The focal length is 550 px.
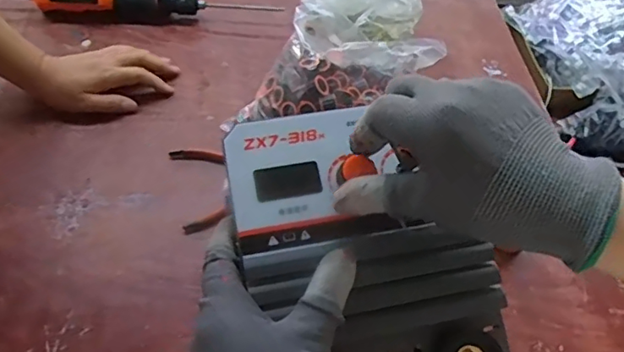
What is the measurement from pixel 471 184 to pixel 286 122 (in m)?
0.127

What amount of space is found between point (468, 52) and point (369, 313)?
600 millimetres

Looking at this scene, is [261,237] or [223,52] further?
[223,52]

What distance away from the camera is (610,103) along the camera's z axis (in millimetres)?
802

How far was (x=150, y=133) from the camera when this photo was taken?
672mm

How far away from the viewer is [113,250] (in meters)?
0.580

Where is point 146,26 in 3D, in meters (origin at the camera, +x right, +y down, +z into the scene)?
(-0.239, -0.216, 0.792)

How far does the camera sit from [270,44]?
0.781 metres

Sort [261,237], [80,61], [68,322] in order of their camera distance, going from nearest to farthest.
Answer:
[261,237], [68,322], [80,61]

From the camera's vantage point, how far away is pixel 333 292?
0.288 m

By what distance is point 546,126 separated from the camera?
274mm

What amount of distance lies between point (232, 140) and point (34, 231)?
0.361 meters

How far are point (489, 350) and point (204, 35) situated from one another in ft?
2.059

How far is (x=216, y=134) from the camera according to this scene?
68.8 centimetres

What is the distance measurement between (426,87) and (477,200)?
0.065m

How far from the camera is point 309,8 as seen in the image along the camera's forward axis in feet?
2.129

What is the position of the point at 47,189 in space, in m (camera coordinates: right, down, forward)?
(-0.296, 0.015, 0.620)

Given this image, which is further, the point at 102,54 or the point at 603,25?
the point at 603,25

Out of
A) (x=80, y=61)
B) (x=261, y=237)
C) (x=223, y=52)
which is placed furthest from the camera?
(x=223, y=52)

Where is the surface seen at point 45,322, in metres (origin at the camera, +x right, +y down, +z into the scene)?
(-0.256, 0.141, 0.532)

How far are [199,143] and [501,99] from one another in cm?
46.5

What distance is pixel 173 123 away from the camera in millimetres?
688

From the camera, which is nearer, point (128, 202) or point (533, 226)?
point (533, 226)
